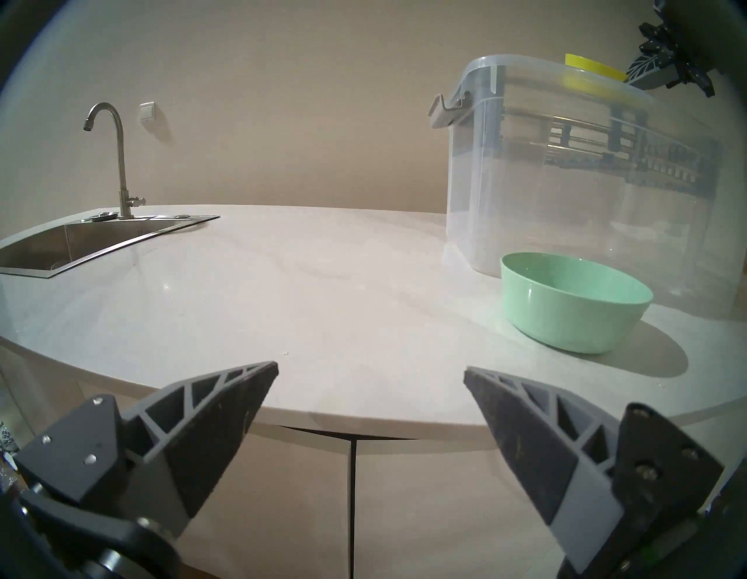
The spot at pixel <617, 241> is 6.1 cm above the work surface.
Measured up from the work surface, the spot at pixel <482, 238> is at 4.4 cm.
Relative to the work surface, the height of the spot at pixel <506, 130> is 16.2 cm.
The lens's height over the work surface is 10.6 cm.
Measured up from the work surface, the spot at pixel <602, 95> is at 21.3 cm.
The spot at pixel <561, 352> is 0.0 cm above the work surface.
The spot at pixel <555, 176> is 12.1 cm above the work surface.
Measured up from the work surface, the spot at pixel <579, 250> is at 4.4 cm.
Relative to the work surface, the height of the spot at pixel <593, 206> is 9.6 cm.
